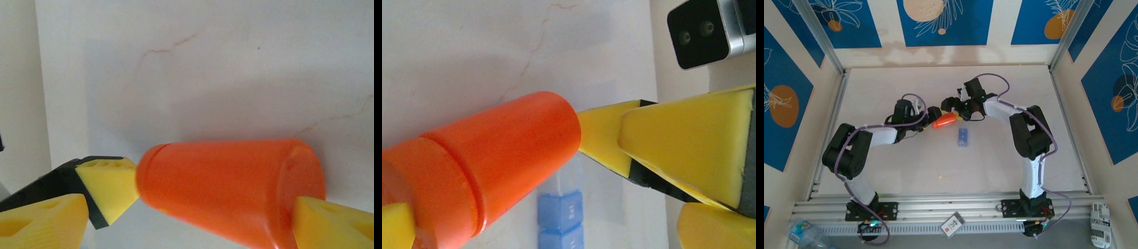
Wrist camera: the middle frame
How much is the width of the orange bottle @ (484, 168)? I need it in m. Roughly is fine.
0.05 metres
